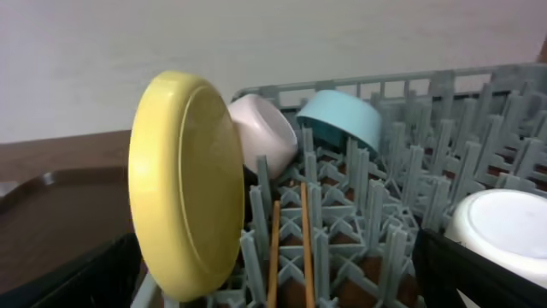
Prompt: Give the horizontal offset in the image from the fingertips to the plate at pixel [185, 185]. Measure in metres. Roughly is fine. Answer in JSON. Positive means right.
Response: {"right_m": -0.05}

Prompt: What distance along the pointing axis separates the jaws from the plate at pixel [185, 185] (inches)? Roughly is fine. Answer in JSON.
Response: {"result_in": 3}

